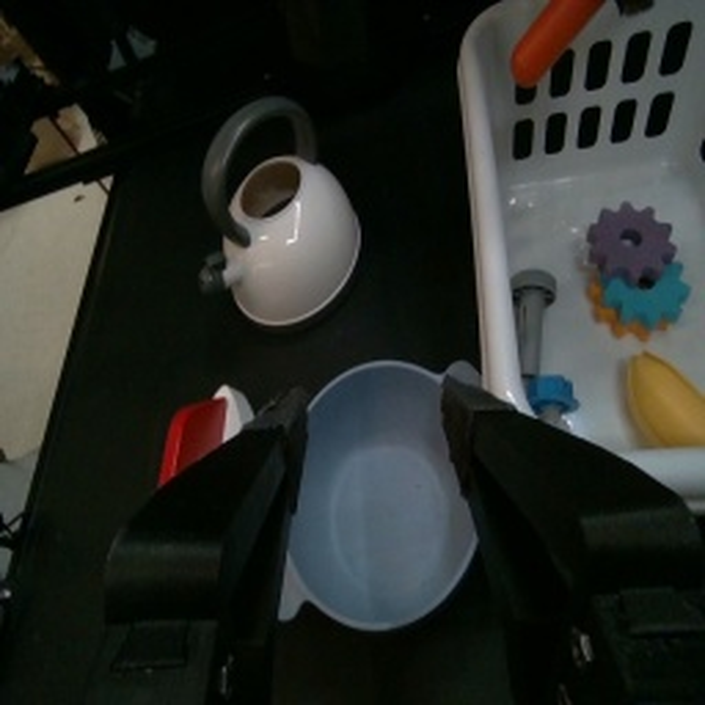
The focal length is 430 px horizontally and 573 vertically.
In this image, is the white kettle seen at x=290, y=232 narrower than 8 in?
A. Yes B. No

A

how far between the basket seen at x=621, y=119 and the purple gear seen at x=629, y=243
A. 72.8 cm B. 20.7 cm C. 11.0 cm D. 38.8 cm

C

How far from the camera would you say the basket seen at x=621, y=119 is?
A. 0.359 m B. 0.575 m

A

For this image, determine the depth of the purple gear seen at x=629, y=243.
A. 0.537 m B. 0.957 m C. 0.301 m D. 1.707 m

C

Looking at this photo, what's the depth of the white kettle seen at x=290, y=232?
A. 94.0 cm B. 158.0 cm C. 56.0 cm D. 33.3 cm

D

